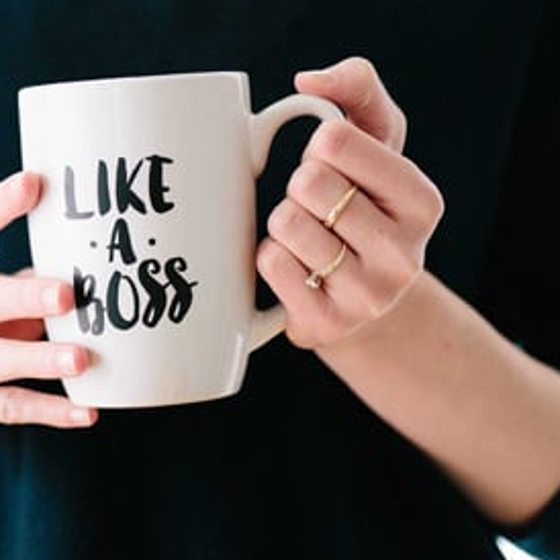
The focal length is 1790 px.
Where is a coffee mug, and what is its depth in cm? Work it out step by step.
Position in the image: (154, 227)
Edges: (146, 76), (162, 403)
Apparent span = sqrt((162 - 146)^2 + (403 - 76)^2) = 327 px
Physical span ≈ 11.6 cm
Distance from the camera = focal length * physical span / apparent span = 1790 * 11.6 / 327 = 63.5 cm
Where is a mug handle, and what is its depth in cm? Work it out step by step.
Position in the image: (258, 158)
Edges: (256, 348), (291, 95)
Apparent span = sqrt((291 - 256)^2 + (348 - 95)^2) = 255 px
Physical span ≈ 9.1 cm
Distance from the camera = focal length * physical span / apparent span = 1790 * 9.1 / 255 = 63.9 cm
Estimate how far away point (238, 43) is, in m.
0.762
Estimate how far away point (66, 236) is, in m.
0.639
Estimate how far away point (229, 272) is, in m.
0.647
